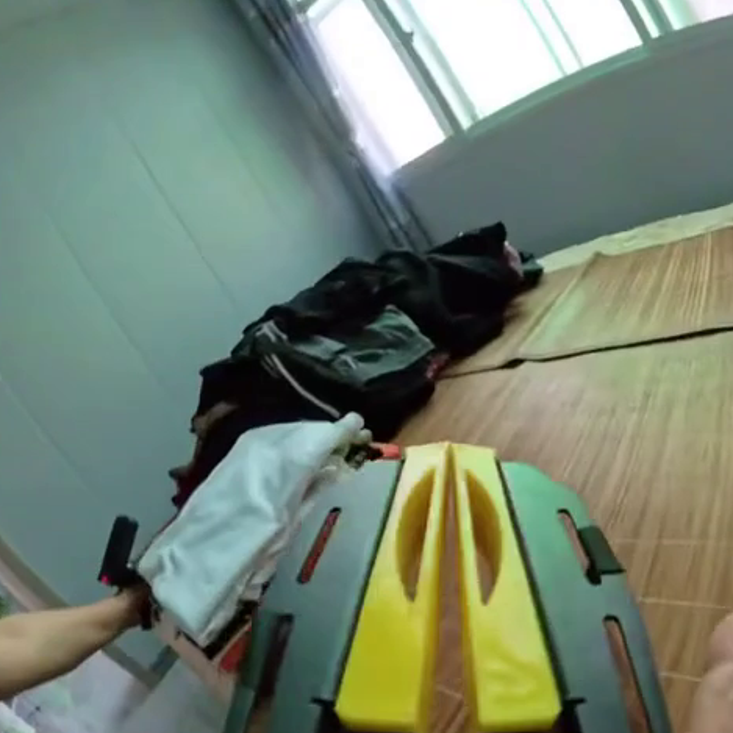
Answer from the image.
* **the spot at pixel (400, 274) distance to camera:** 1.16 m.
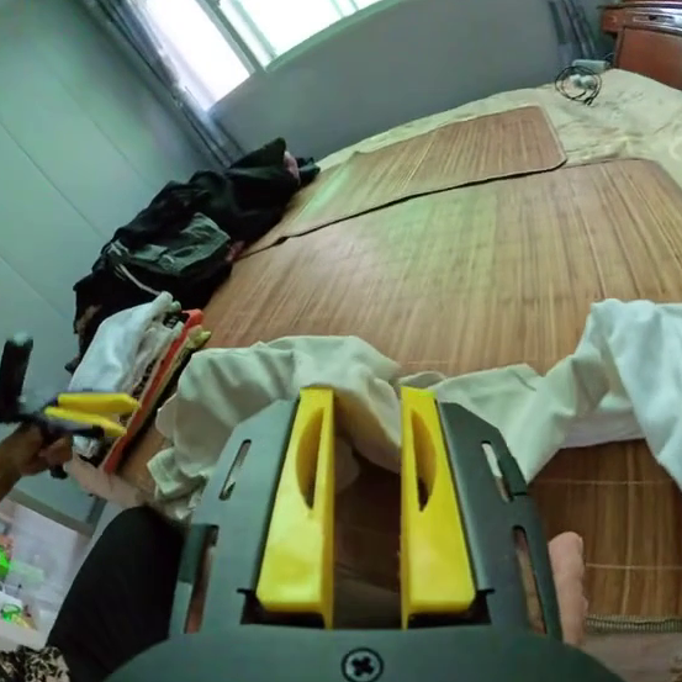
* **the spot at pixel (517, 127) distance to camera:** 0.82 m.
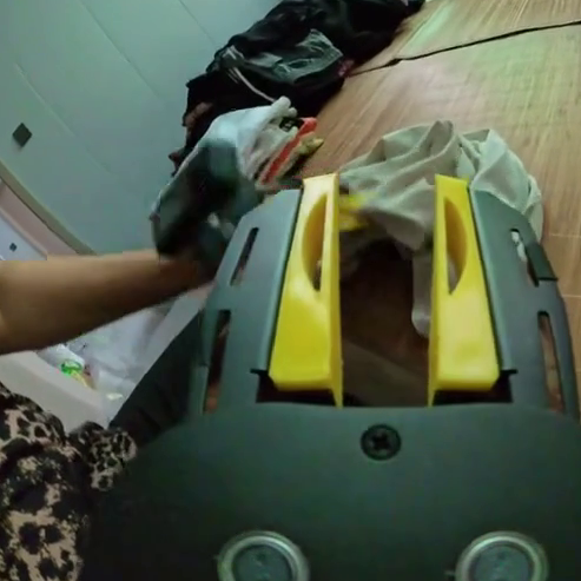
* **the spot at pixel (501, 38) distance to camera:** 0.47 m.
